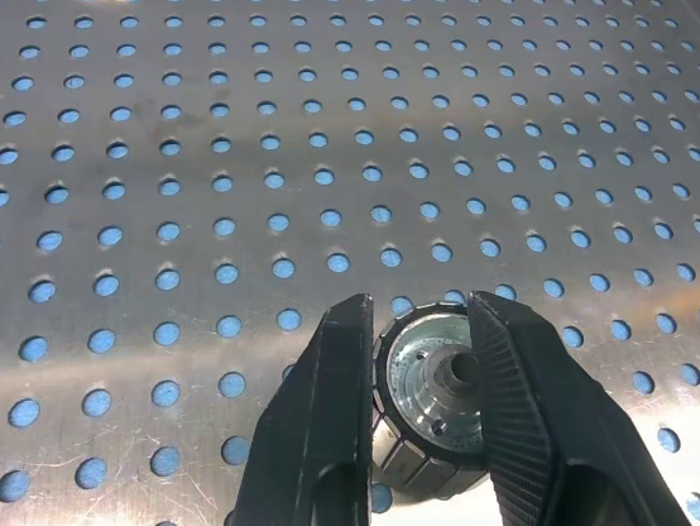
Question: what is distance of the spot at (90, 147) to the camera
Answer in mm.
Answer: I'd estimate 157 mm.

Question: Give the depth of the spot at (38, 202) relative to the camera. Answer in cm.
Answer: It's 15 cm away.

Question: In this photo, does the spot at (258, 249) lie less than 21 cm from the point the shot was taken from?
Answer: yes

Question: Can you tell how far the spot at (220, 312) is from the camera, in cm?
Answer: I'd say 14 cm.

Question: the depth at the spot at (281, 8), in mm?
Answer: It's 199 mm away.

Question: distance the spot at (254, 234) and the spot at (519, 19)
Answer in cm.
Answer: I get 16 cm.

